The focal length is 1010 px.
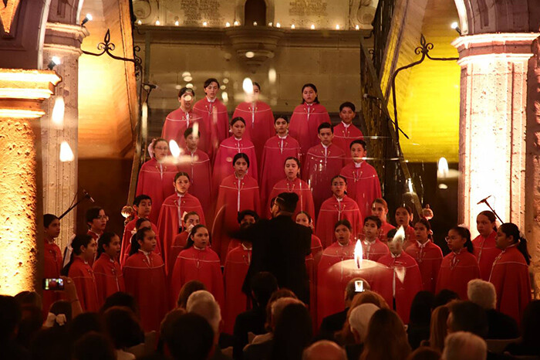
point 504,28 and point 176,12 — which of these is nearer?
point 504,28

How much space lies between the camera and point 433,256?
36.2ft

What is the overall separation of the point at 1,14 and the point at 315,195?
5236mm

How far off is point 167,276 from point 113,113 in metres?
5.31

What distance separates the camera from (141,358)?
4840 mm

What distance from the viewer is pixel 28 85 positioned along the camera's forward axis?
8.66m

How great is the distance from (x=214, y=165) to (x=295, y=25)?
6.73 meters

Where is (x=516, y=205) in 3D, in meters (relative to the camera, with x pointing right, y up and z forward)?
(2.68, -0.28, 10.98)

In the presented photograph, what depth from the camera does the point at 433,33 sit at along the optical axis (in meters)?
14.7

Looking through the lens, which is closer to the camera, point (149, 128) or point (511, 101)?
point (511, 101)

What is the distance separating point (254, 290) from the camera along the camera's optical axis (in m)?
7.48

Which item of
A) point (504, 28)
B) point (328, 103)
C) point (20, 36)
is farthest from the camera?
point (328, 103)

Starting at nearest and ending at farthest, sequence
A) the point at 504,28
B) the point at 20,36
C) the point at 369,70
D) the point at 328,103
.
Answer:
1. the point at 20,36
2. the point at 504,28
3. the point at 369,70
4. the point at 328,103

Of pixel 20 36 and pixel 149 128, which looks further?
pixel 149 128

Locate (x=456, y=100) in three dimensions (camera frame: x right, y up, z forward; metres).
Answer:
(2.97, 1.27, 16.11)

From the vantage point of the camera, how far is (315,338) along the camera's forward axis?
657cm

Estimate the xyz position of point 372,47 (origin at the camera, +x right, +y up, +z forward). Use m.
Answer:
(1.89, 2.44, 18.67)

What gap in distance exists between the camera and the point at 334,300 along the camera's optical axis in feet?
34.5

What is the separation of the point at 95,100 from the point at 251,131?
2.89m

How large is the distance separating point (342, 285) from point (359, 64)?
356 inches

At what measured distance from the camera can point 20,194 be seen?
28.1 ft

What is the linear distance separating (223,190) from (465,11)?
3.56 metres

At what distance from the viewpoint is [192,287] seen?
732 centimetres
